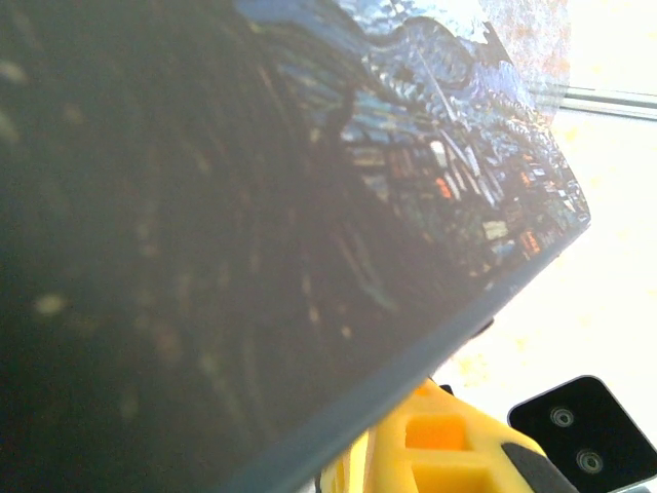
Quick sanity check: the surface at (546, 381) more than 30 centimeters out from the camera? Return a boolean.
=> True
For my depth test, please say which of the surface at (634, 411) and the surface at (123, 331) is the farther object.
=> The surface at (634, 411)
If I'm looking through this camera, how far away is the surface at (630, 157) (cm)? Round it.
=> About 63 centimeters
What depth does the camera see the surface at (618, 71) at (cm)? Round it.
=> About 60 centimeters
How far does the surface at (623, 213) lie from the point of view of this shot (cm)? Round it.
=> About 61 centimeters
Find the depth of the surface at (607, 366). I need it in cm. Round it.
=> About 57 centimeters
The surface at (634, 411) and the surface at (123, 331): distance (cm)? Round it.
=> About 70 centimeters
